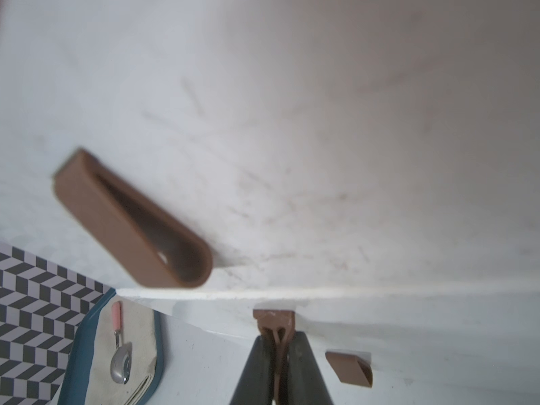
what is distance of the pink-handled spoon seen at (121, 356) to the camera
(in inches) 12.6 inches
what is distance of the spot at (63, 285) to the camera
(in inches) 18.6 inches
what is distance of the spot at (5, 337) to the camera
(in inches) 15.5 inches
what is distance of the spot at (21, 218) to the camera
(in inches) 2.7 inches
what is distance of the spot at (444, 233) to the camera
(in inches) 1.7 inches
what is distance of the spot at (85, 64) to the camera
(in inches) 1.4 inches
